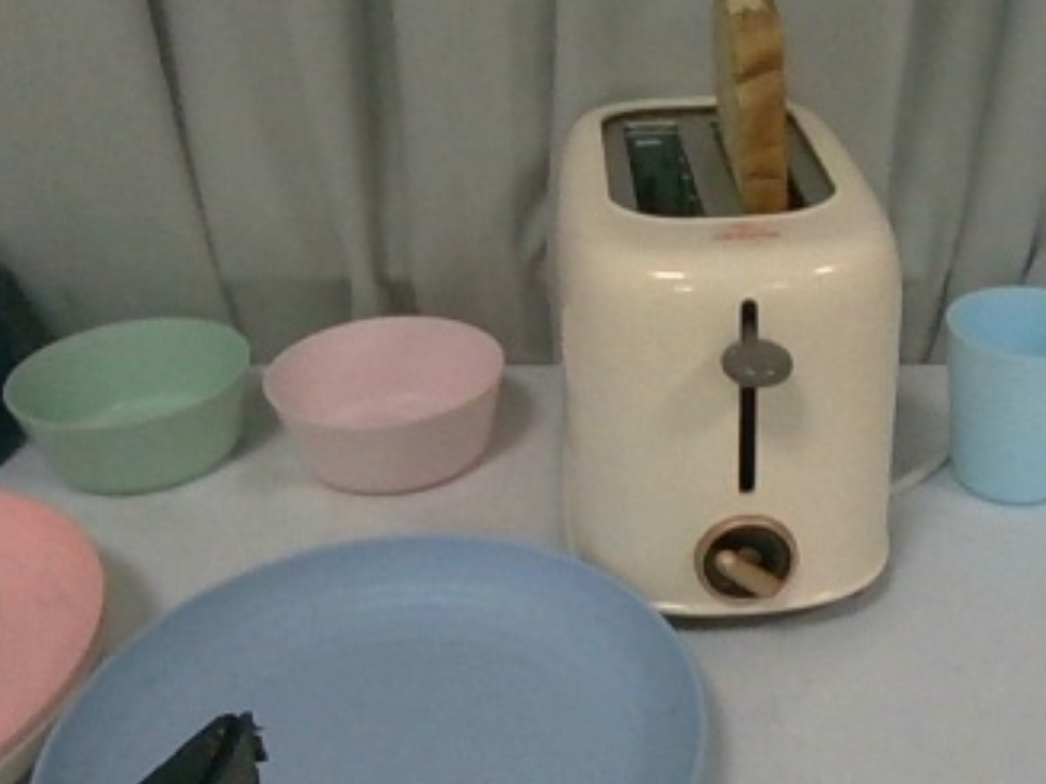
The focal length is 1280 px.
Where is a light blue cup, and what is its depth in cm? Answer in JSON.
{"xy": [1028, 350], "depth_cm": 60.8}
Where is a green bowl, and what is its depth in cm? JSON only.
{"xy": [84, 388], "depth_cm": 66.3}
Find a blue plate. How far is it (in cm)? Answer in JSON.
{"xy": [481, 718], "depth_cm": 47.3}
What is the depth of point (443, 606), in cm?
52.5
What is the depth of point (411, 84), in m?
0.606
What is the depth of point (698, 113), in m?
0.599
